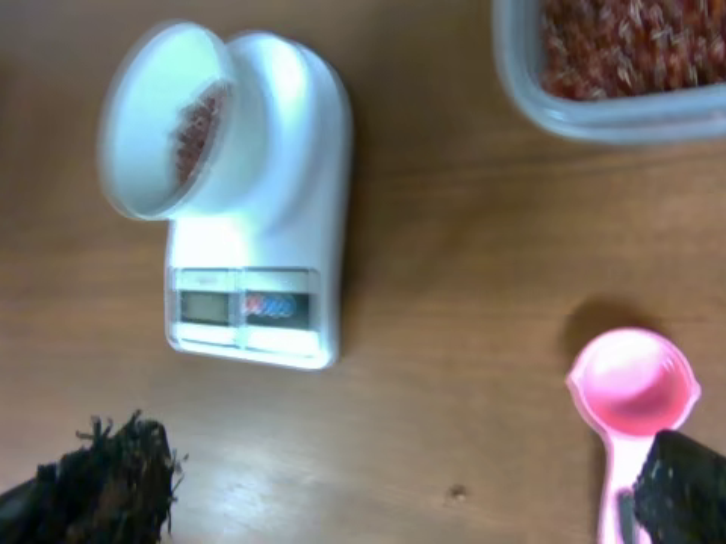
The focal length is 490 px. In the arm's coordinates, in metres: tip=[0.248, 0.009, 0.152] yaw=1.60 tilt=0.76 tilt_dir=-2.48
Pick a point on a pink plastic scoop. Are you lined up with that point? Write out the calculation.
Pink plastic scoop: pixel (631, 383)
Spot straight below the gripper: (570, 398)
Gap right in the picture ≈ 0.024 m
Gap up in the picture ≈ 0.006 m
Picture right, in the arm's axes = (cos(yaw), sin(yaw)) = (cos(1.60), sin(1.60)) = (-0.029, 1.000)
Picture up, in the arm's axes = (-sin(yaw), cos(yaw)) = (-1.000, -0.029)
Move = gap right * picture right + gap up * picture up = 0.024 * (-0.029, 1.000) + 0.006 * (-1.000, -0.029) = (-0.007, 0.024) m
New position = tip + move = (0.248, 0.009) + (-0.007, 0.024) = (0.241, 0.033) m
Distance to move = sqrt((-0.007)^2 + 0.024^2) = 0.025 m
Lined up (within 0.02 m)? 0.025 >= 0.02, so no
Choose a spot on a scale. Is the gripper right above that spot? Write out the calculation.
Scale: pixel (254, 251)
Spot straight below the gripper: (570, 398)
Gap right in the picture ≈ -0.200 m
Gap up in the picture ≈ 0.085 m
Picture right, in the arm's axes = (cos(yaw), sin(yaw)) = (cos(1.60), sin(1.60)) = (-0.029, 1.000)
Picture up, in the arm's axes = (-sin(yaw), cos(yaw)) = (-1.000, -0.029)
Move = gap right * picture right + gap up * picture up = -0.200 * (-0.029, 1.000) + 0.085 * (-1.000, -0.029) = (-0.079, -0.202) m
New position = tip + move = (0.248, 0.009) + (-0.079, -0.202) = (0.169, -0.193) m
Distance to move = sqrt((-0.079)^2 + (-0.202)^2) = 0.217 m
Lined up (within 0.02 m)? 0.217 >= 0.02, so no
